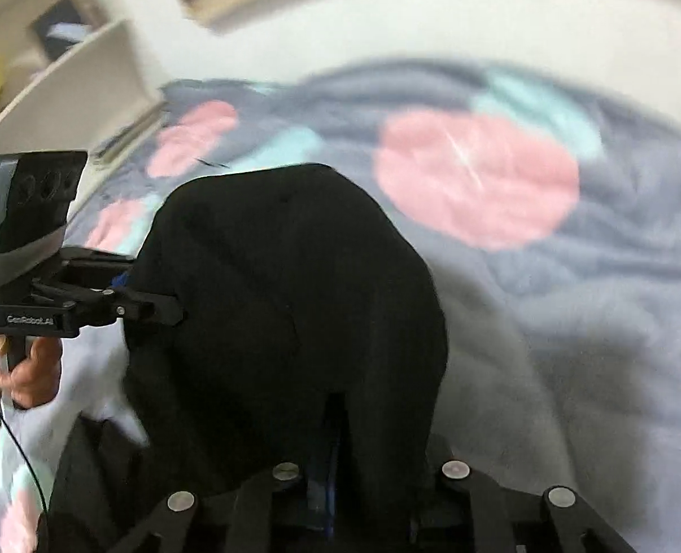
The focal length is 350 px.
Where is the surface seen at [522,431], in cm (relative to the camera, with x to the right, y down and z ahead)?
(10.5, 8.9, 16.6)

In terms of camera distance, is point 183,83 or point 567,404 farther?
point 183,83

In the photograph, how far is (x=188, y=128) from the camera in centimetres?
71.7

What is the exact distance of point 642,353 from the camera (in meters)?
0.15

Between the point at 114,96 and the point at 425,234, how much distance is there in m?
1.14

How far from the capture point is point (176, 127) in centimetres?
75.2

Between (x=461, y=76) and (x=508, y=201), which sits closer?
(x=508, y=201)

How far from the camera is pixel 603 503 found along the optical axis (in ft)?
0.39

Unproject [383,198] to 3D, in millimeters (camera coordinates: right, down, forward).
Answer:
(39, -74, 320)

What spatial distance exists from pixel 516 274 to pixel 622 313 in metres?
0.09

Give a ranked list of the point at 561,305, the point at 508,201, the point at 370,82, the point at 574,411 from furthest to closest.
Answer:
the point at 370,82 > the point at 508,201 > the point at 561,305 > the point at 574,411

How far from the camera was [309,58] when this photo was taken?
522 mm

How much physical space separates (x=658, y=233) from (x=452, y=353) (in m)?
0.20

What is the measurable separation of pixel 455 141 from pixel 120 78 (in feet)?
3.64

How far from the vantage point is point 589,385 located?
164mm

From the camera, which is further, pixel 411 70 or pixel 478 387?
pixel 411 70

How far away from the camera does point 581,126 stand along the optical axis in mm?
272

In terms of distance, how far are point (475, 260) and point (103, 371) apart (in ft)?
1.32

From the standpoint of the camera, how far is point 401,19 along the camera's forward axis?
1.220 feet

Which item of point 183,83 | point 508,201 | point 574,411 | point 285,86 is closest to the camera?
point 574,411

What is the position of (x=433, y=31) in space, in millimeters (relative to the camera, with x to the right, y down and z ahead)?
(113, -329, 361)

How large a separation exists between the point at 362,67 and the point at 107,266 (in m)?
0.44

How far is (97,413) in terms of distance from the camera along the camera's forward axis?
0.29 m
